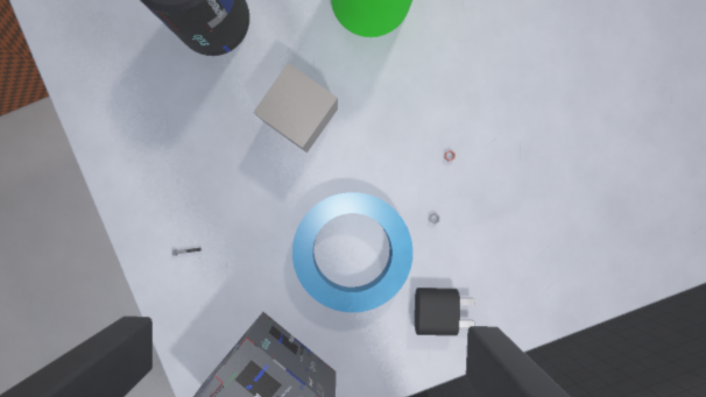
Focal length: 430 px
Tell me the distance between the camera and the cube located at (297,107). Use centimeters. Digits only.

37.2

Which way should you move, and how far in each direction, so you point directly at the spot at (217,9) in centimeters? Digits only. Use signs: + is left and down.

8.9, -19.0

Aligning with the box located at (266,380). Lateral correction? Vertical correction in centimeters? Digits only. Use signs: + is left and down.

5.2, 11.2

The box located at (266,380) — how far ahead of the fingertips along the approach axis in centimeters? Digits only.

20.5

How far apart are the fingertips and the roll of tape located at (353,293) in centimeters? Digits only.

26.9

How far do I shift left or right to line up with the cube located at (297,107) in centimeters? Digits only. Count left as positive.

2.8

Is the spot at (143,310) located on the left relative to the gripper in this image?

yes

